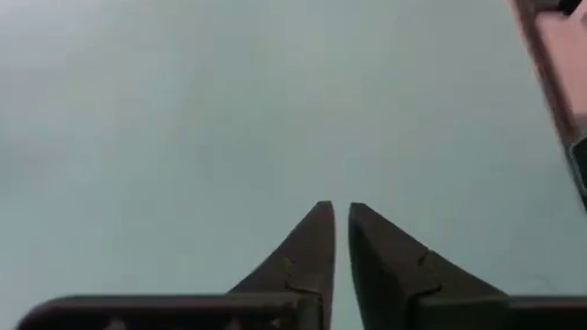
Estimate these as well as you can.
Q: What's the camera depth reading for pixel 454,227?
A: About 11.6 in
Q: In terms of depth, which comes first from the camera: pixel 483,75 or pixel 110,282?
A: Pixel 110,282
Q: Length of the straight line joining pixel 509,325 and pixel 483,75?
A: About 15.4 in
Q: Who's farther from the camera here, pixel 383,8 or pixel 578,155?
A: Pixel 383,8
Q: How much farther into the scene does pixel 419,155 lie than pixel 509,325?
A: About 11.6 in
